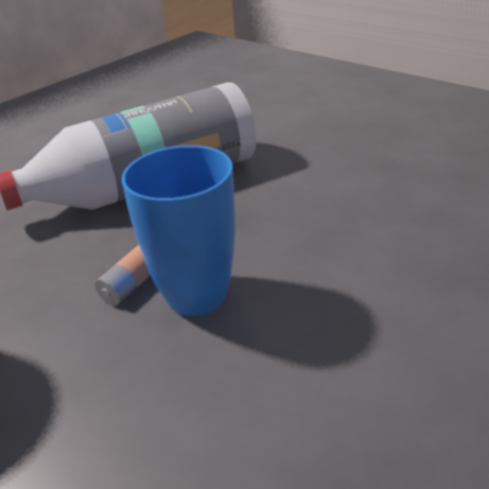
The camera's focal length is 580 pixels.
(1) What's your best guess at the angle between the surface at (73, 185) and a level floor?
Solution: about 86 degrees
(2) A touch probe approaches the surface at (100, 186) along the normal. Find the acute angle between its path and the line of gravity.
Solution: about 86 degrees
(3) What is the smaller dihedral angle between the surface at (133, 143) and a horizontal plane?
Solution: about 52 degrees
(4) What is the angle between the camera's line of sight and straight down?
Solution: about 54 degrees
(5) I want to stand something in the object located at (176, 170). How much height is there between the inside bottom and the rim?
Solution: about 8 centimeters
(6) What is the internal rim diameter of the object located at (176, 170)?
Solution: about 6 centimeters
